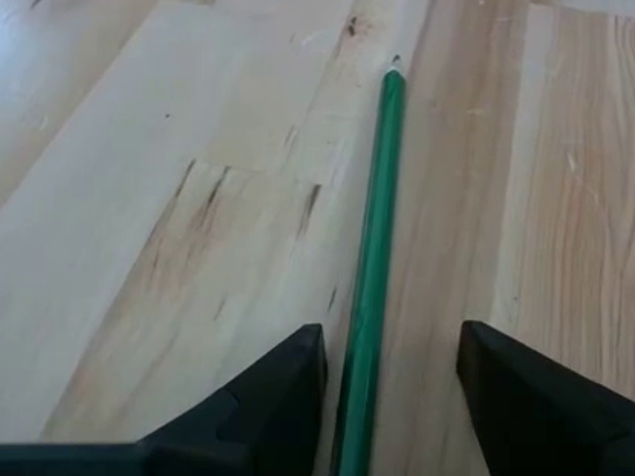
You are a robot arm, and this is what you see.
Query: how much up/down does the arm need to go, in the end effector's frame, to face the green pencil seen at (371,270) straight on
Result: Looks like 1.6 cm up.
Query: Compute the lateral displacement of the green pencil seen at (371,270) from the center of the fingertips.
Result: Approximately 0.4 cm left.
